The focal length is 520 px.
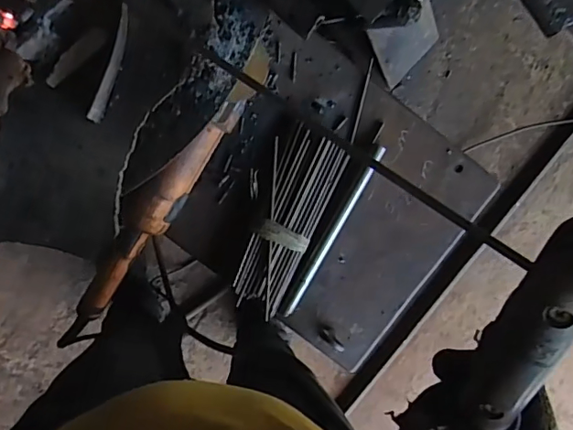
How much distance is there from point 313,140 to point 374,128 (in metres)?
0.080

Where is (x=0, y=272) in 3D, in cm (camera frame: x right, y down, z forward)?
(-63.1, 12.6, 113.7)

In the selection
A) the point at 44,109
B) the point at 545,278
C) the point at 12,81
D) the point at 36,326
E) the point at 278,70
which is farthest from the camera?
the point at 36,326

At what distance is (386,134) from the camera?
66.4cm

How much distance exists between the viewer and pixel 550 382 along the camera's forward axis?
4.587 feet

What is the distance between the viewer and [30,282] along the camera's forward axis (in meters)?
1.149

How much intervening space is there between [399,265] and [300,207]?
15.4cm

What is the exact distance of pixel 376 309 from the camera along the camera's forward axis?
0.681 meters

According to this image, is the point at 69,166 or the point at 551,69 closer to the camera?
the point at 69,166

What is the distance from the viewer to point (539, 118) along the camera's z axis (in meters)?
1.191

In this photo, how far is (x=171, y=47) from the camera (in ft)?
1.080

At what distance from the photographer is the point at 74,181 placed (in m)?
0.331

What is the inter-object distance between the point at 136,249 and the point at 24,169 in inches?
12.08

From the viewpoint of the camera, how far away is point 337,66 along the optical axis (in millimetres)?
656

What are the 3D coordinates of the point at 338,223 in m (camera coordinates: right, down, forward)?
(0.066, 0.011, 0.659)

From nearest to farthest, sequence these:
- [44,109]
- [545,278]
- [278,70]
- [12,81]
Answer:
[545,278], [12,81], [44,109], [278,70]

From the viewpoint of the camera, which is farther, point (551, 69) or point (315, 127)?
point (551, 69)

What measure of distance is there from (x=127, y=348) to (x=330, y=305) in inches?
22.81

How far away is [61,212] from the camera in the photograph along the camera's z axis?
33.0 centimetres

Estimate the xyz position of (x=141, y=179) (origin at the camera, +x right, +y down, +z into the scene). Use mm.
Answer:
(-101, -24, 357)

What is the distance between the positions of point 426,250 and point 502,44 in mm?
724

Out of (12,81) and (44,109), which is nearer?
(12,81)

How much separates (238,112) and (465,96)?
771 millimetres
